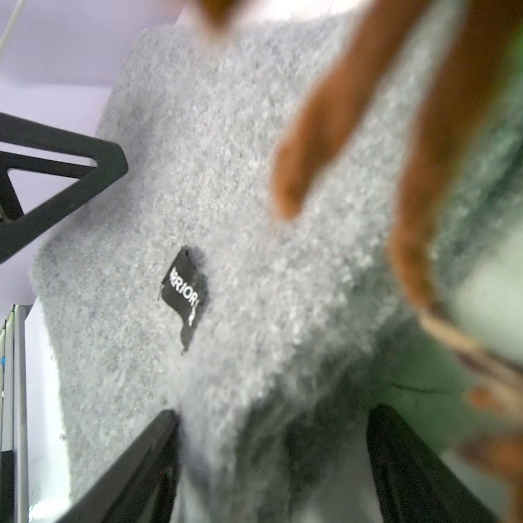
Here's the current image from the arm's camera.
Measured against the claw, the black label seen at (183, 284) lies left.
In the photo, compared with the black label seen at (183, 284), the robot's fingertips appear lower.
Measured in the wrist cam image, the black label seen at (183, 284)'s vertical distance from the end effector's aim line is 2.1 centimeters up.
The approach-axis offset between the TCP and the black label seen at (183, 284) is 4.7 centimeters.
